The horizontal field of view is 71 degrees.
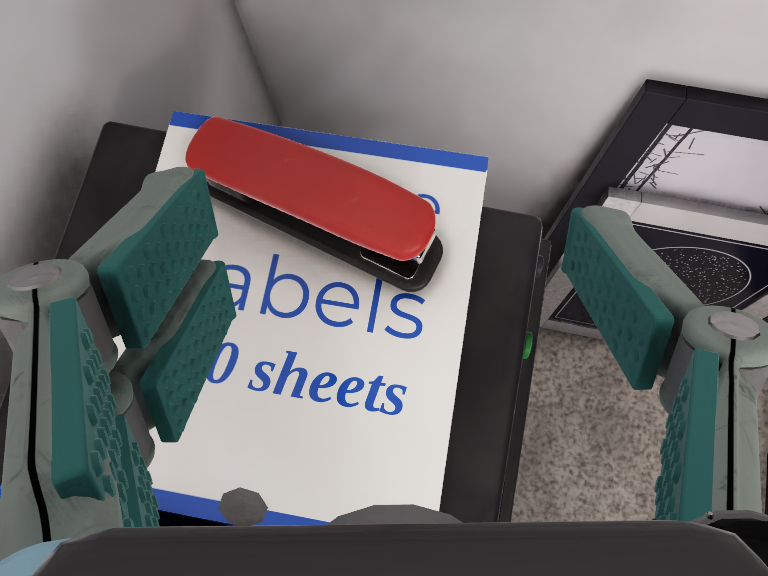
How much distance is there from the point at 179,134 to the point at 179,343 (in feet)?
0.84

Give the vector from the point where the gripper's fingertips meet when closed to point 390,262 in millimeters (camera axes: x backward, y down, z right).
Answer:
(-168, -8, 1)

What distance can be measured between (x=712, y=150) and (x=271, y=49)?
1.888 feet

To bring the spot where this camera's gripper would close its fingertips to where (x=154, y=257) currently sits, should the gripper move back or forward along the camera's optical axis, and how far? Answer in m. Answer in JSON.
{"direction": "back", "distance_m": 0.028}

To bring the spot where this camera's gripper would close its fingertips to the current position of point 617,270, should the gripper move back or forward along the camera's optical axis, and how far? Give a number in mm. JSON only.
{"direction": "back", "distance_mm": 22}

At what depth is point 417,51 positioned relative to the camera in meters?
0.64

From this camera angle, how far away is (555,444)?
115.8cm

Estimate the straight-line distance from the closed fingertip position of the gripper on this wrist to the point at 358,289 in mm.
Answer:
175

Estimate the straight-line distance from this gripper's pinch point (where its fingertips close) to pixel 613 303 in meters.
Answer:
0.05

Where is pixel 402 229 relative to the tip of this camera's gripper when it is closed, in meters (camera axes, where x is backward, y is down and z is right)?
(-0.121, -0.022, 0.006)

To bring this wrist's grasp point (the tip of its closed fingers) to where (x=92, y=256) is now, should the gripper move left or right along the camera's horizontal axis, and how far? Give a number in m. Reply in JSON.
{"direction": "left", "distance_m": 0.054}

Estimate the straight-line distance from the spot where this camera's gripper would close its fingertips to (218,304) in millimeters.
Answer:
47

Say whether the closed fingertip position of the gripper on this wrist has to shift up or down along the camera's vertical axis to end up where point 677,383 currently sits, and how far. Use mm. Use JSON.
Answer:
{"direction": "down", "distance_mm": 23}

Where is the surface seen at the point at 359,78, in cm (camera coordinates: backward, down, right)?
(-72.0, -28.2, -3.3)

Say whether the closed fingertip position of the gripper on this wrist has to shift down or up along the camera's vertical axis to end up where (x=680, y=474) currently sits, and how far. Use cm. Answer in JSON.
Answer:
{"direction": "down", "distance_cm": 3.1}

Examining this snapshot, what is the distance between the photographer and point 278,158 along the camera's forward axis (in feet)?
0.88

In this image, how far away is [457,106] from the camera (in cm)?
73.6

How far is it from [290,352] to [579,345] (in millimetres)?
1037

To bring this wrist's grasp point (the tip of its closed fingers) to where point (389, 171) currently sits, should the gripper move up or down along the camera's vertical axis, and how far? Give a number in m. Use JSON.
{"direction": "up", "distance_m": 0.064}

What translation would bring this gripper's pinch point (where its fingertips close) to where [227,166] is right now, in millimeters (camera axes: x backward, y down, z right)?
(-141, -56, -82)
